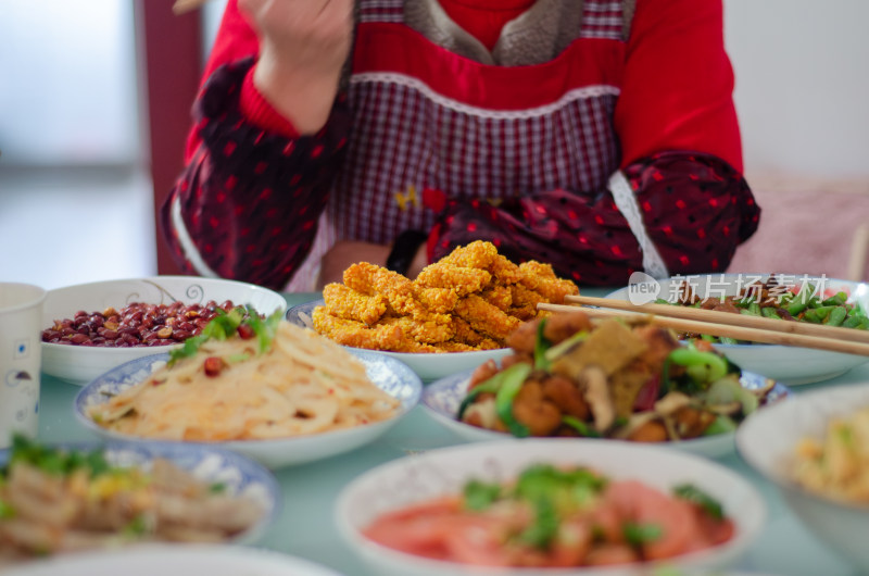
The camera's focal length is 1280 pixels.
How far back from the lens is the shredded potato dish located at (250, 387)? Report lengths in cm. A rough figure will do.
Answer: 74 centimeters.
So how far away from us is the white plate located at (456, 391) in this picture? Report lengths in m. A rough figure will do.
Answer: 0.79 meters.
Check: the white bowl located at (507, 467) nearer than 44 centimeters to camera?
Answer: No.
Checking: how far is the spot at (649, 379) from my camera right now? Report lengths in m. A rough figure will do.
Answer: 0.72 meters.
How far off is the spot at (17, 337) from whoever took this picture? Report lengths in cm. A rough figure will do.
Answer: 71 centimeters.
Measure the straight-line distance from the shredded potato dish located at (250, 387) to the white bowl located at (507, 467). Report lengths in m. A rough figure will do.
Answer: 0.18 meters.
